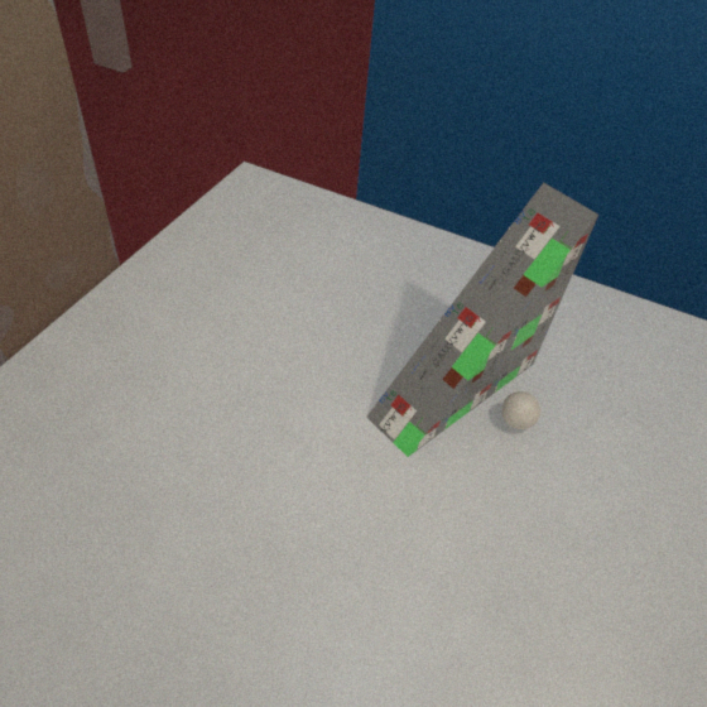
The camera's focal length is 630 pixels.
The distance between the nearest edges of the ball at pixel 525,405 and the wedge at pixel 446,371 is 1.3 cm.
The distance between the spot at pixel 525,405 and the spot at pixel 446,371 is 6.0 cm.
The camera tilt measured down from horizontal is 48 deg.
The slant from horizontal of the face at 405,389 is 46 deg.
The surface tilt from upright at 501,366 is 0 deg.
